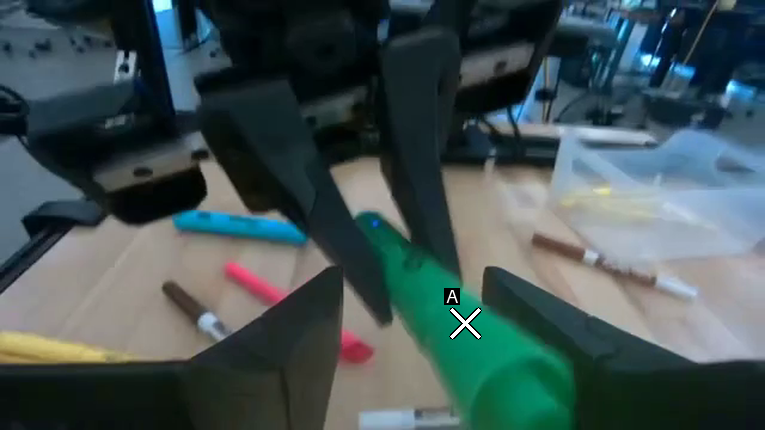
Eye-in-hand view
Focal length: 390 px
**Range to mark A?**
about 7.8 cm

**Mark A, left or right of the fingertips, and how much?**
right 0.7 cm

